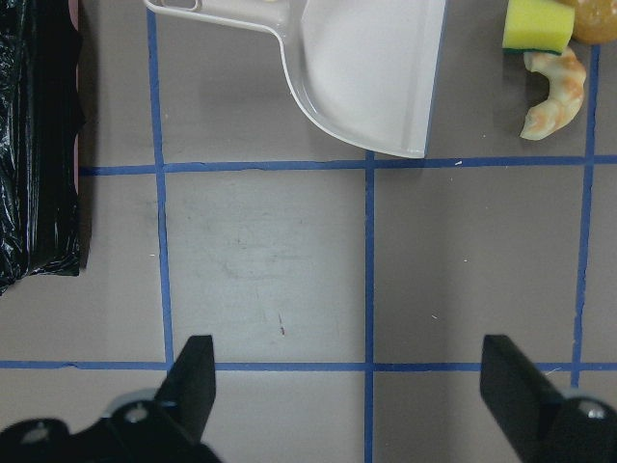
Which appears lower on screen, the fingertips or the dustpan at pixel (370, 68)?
The fingertips.
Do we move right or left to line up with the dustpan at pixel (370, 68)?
Right.
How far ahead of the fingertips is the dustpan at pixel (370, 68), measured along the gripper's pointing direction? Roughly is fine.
0.36 meters.
